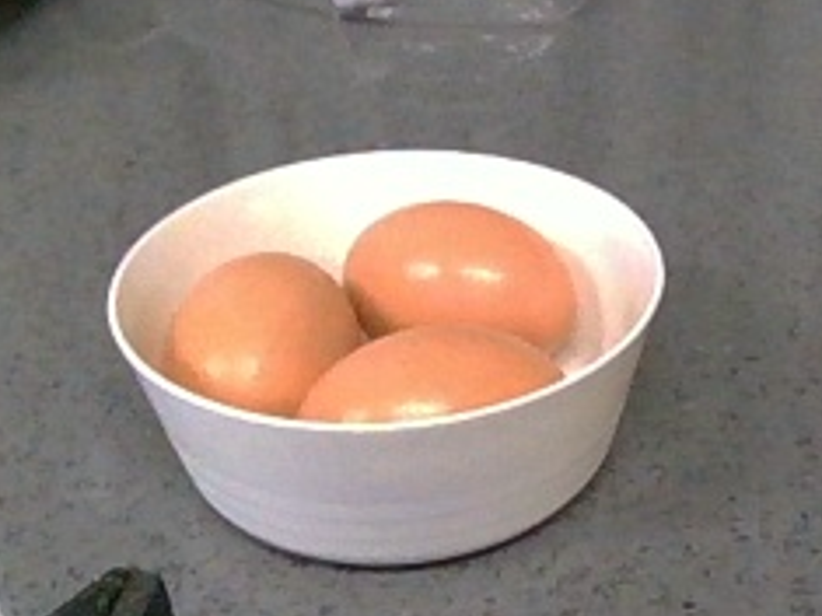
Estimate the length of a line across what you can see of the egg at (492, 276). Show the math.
True span ≈ 5.6 cm
Opposite edges: (348, 259), (577, 286)
Span in the image = sqrt((577 - 348)^2 + (286 - 259)^2) = 231 px
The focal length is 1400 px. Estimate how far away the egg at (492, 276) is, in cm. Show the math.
Distance from the camera = focal length * true span / span in the image = 1400 * 5.6 / 231 = 33.9 cm
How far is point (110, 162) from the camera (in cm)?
46.3
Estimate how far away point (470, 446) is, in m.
0.265
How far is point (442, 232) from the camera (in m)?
0.333
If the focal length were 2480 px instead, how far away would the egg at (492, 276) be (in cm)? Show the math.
Distance from the camera = focal length * true span / span in the image = 2480 * 5.6 / 231 = 60.1 cm
